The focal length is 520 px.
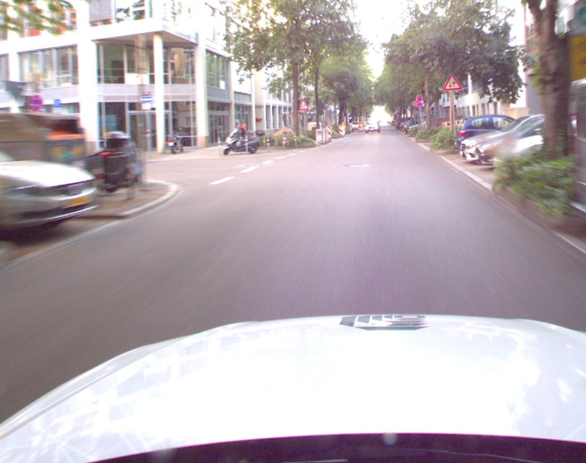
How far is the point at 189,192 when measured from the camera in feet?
41.2

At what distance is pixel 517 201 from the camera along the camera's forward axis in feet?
27.2

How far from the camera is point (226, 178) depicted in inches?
596

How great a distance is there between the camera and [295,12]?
2686cm

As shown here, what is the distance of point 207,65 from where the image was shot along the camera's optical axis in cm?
3472

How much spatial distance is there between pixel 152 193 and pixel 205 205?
2455mm

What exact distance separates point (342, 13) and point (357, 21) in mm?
7141

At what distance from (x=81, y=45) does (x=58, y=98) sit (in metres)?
3.66

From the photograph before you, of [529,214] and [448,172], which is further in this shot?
[448,172]

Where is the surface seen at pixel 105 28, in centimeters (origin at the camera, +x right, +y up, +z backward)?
(-1050, 1135, -2979)

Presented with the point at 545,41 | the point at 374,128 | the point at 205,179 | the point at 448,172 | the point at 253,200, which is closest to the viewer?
the point at 545,41

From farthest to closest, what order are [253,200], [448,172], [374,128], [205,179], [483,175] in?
[374,128] → [205,179] → [448,172] → [483,175] → [253,200]

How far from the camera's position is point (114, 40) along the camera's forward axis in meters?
30.8

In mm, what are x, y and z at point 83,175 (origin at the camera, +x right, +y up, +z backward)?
(-3143, 901, -8588)

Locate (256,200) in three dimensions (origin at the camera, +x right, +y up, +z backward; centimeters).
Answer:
(-67, 64, -1054)

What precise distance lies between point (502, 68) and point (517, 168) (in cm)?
1336

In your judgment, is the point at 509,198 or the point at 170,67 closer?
the point at 509,198

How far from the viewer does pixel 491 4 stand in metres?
18.8

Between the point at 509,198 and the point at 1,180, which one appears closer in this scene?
the point at 1,180

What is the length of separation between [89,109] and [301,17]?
13.2 meters

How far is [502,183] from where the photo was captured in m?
9.66

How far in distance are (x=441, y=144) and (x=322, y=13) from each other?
11713 mm

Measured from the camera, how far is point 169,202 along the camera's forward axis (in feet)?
37.0
